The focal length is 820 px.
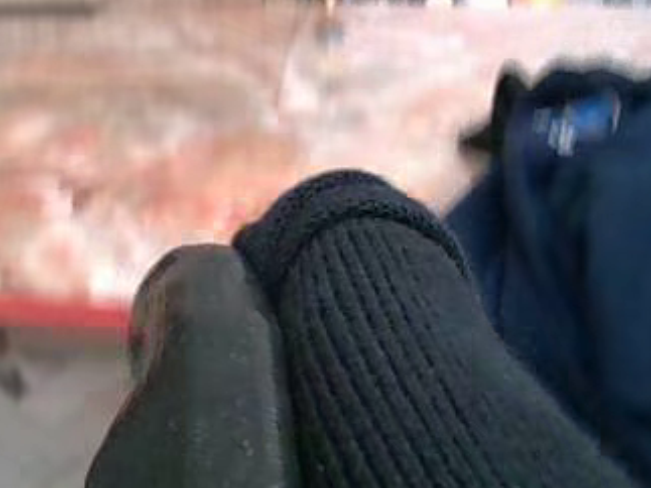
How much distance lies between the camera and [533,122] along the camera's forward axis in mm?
479

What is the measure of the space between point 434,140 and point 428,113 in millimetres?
68

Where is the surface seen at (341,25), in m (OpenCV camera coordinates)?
(0.018, -0.261, 0.984)

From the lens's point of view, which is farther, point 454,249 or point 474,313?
point 454,249

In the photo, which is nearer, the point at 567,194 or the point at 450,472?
the point at 450,472

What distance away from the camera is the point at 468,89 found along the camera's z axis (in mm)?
717

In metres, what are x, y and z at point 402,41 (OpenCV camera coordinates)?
(0.081, -0.220, 0.902)

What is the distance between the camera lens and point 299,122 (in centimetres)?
63.2

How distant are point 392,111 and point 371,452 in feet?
1.984

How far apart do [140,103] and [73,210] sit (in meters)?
0.230

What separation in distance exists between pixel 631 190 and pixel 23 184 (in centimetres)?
35.1

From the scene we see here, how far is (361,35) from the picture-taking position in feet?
3.030

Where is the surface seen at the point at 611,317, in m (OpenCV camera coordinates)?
(0.114, 0.030, 0.348)

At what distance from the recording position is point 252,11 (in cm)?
107.2

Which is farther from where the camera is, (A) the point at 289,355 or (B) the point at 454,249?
(B) the point at 454,249

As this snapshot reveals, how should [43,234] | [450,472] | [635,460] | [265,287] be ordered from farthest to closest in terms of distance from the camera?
[43,234]
[635,460]
[265,287]
[450,472]

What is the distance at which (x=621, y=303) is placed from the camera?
349mm

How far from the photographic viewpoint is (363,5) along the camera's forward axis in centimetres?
110.2

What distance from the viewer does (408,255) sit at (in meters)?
0.082

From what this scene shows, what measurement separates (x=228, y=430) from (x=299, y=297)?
17 mm

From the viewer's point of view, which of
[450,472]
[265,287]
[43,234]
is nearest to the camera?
[450,472]

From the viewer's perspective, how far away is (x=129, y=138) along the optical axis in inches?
23.34
